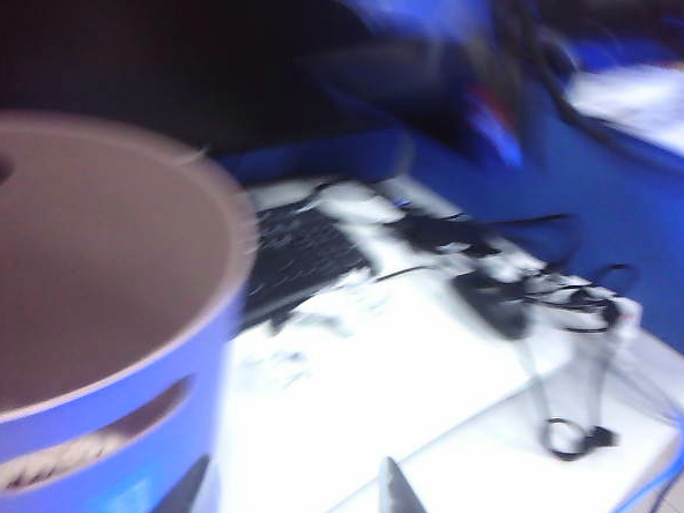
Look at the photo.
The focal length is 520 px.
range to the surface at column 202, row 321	18.0 centimeters
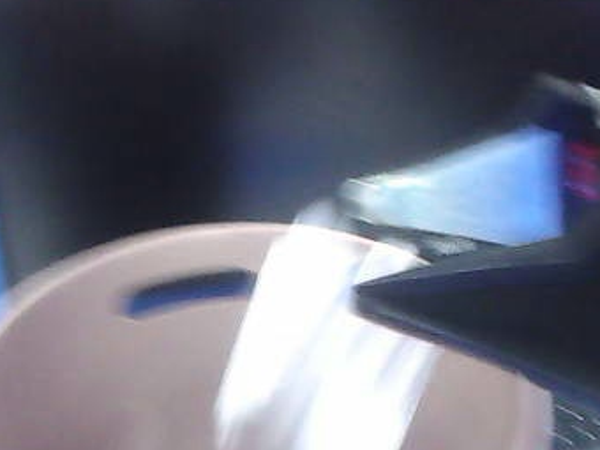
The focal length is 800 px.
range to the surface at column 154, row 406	37.8 centimeters
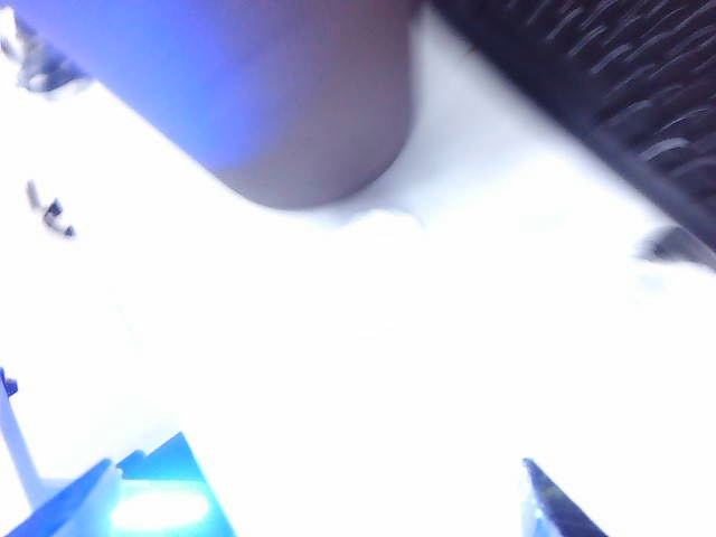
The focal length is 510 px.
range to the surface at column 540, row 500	9.0 centimeters
